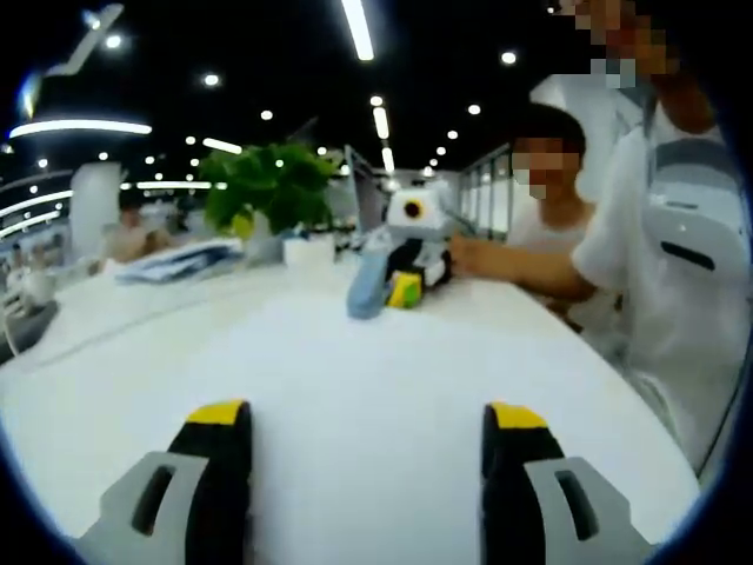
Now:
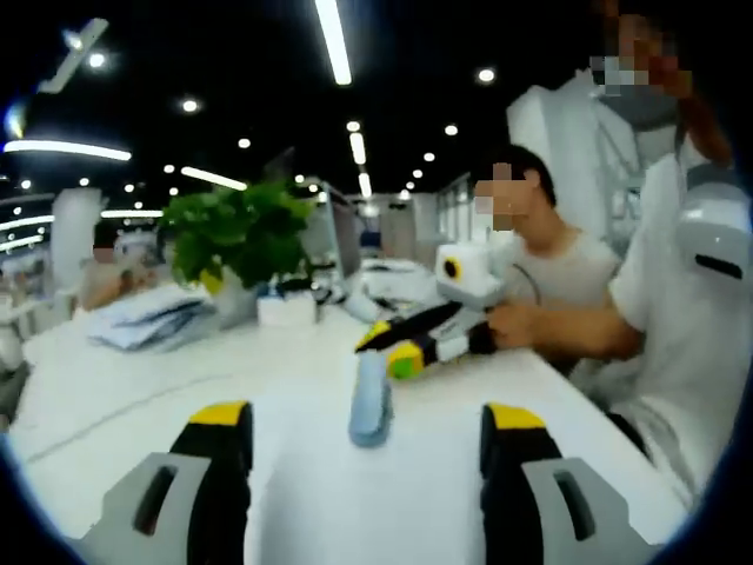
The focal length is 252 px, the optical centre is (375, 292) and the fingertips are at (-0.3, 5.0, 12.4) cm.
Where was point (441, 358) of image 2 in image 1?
[429, 282]
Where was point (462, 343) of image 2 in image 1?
[442, 266]
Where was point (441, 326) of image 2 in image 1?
[420, 256]
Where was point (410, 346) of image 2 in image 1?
[402, 275]
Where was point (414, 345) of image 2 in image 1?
[407, 274]
